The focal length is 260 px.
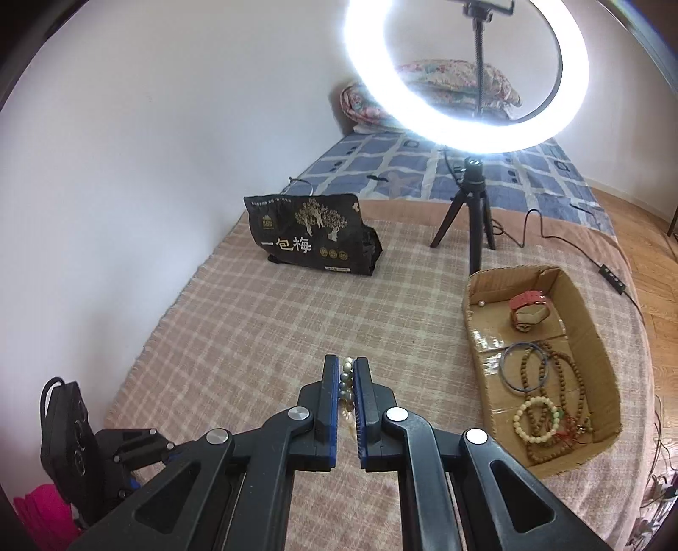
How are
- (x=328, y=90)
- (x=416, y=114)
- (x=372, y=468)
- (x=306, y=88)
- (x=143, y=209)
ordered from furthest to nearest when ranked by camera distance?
(x=328, y=90), (x=306, y=88), (x=143, y=209), (x=416, y=114), (x=372, y=468)

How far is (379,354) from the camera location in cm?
34.6

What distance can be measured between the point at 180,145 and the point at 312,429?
654 mm

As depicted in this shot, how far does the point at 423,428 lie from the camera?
0.071 meters

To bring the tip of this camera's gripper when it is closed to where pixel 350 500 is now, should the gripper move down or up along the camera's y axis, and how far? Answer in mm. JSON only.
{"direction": "down", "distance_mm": 199}

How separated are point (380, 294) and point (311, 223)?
16.2 centimetres

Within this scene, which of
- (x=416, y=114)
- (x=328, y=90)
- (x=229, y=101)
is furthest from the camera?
(x=328, y=90)

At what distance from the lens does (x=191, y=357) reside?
1.369 ft

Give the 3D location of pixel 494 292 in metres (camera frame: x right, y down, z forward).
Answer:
(0.223, -0.003, 0.334)

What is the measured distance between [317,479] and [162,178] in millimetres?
635

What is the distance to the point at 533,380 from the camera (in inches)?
10.00

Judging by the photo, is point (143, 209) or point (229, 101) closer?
point (143, 209)

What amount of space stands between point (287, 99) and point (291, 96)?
0.032m

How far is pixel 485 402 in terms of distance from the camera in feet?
0.772

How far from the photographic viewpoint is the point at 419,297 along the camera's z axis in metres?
0.390

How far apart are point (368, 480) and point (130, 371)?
0.547 metres

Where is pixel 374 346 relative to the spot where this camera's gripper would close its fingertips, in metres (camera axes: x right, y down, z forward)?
(0.045, 0.035, 0.227)

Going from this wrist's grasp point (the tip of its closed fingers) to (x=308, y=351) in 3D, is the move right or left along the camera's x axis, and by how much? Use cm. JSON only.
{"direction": "left", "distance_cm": 5.0}

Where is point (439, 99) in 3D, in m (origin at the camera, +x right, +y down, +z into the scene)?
(0.396, -0.785, 0.775)

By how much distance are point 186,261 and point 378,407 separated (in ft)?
2.059

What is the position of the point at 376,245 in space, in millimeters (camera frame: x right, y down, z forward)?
(62, -85, 447)

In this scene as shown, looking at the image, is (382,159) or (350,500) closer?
(350,500)

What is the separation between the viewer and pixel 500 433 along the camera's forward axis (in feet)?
0.753

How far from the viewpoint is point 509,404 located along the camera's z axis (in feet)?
0.813

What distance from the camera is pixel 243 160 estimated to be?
636 millimetres

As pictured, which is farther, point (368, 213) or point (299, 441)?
point (368, 213)

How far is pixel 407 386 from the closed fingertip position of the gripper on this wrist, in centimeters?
21.2
